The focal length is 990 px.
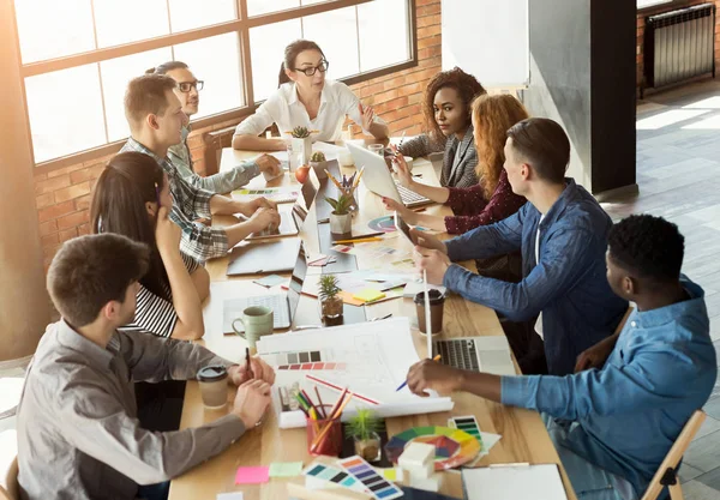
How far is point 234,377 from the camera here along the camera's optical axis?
269cm

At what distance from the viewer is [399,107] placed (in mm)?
7594

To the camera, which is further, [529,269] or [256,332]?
[529,269]

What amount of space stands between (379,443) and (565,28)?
4.88m

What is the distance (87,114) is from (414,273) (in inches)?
115

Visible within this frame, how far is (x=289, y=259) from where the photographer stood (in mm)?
3711

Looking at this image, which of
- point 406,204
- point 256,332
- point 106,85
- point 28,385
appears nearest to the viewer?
point 28,385

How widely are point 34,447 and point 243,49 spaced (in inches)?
177

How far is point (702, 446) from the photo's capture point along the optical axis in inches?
152

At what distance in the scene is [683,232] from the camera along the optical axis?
6145mm

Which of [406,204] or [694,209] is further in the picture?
[694,209]

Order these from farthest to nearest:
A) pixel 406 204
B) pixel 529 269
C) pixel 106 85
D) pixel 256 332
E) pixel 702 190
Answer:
pixel 702 190 > pixel 106 85 > pixel 406 204 > pixel 529 269 > pixel 256 332

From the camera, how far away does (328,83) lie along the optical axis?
568 cm

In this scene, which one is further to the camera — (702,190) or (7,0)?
(702,190)

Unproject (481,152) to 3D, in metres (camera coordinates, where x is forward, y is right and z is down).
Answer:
(3.92, 0.48, -0.39)

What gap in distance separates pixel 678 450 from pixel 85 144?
4166 millimetres

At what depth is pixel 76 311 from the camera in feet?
7.66

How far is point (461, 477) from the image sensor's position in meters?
2.25

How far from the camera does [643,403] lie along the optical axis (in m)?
2.40

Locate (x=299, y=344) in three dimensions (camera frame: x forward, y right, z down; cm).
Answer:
(289, -18, 28)

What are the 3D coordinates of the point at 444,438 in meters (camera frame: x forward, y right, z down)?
(2.38, 0.20, 0.45)

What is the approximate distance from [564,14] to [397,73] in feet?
4.72

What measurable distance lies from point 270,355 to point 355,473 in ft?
2.29
